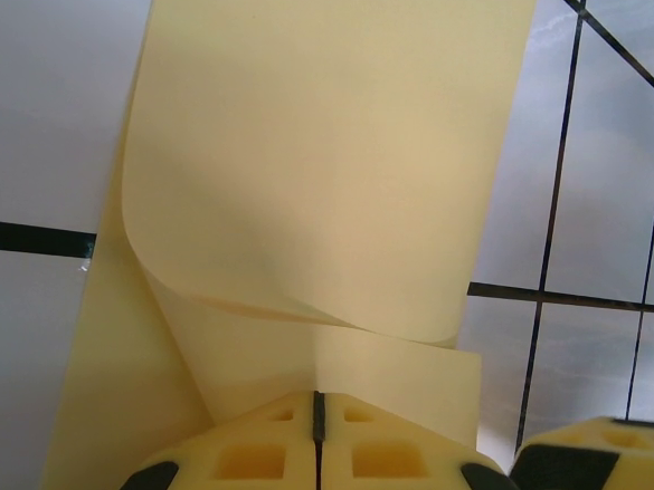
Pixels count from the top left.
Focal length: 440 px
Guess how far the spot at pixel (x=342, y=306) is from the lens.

3.9 in.

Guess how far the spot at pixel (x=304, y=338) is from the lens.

3.7 in.

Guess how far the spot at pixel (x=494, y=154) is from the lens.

5.2 in.

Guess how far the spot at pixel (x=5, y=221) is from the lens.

2.4 in.

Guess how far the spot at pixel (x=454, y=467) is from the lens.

2.5 in.

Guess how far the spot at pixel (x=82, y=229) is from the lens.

2.6 in.

